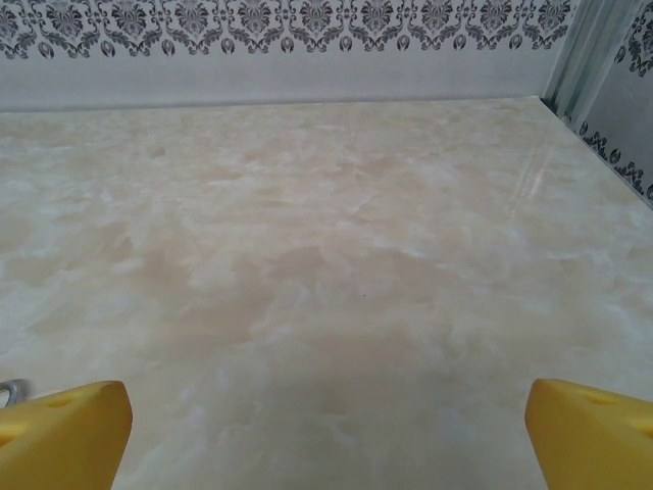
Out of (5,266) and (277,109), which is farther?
(277,109)

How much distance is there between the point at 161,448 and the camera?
169mm

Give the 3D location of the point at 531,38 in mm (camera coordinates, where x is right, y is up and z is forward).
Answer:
(214, 221, 416)

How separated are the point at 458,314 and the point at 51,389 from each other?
0.678 feet

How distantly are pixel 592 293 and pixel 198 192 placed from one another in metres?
0.267

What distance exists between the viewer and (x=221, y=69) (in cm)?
41.7

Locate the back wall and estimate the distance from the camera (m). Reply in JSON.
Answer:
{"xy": [306, 51], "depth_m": 0.412}

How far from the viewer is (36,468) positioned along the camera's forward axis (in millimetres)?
65

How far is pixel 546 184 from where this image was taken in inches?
12.08

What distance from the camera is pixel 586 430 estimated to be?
0.075 metres

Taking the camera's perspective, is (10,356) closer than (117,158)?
Yes

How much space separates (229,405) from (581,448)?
0.477 ft

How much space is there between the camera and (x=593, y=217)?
278 millimetres

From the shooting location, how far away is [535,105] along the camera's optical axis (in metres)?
0.403

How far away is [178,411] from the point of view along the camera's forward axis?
180 mm

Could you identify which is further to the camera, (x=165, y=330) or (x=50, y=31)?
(x=50, y=31)

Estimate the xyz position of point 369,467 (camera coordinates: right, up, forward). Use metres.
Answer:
(0.018, -0.090, 0.164)

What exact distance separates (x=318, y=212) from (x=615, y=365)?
19.0 centimetres
